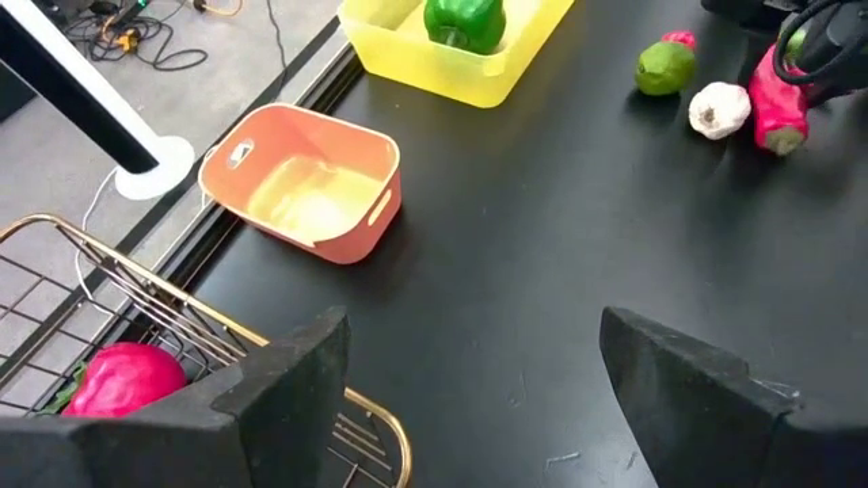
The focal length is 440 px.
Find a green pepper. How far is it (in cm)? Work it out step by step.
Position in the image: (465, 22)
Edges: (426, 27), (505, 27)
Size in the image = 505 − 426 = 79 px
Real size ≈ 7.9 cm
Distance = focal length × real size ÷ size in the image = 440 × 7.9 ÷ 79 = 44.0 cm
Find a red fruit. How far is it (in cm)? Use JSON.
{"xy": [133, 373], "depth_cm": 27.5}
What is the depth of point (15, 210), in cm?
161.8
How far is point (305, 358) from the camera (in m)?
0.08
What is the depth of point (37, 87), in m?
1.25
